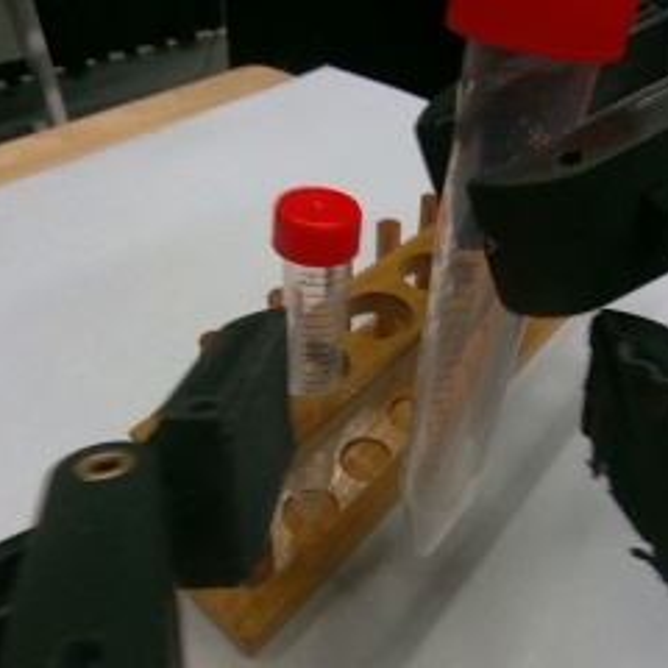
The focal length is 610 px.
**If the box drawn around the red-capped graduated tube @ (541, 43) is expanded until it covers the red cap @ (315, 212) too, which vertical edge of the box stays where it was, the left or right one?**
Right

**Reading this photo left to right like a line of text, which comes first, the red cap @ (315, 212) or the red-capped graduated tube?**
The red cap

